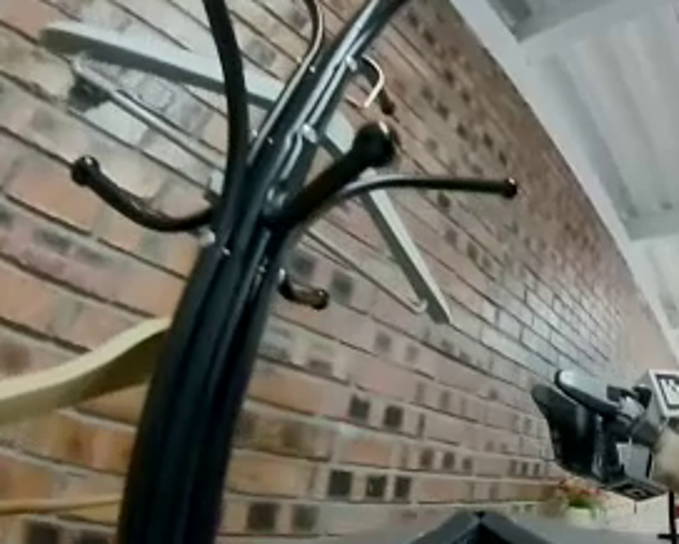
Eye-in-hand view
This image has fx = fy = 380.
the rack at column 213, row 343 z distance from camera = 9.0 inches
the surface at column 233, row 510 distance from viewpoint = 17.9 inches
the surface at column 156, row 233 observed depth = 19.3 inches
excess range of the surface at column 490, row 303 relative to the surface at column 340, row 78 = 21.7 inches
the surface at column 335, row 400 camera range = 22.8 inches
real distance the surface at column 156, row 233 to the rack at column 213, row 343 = 12.5 inches
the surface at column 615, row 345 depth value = 56.3 inches
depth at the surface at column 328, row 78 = 12.0 inches
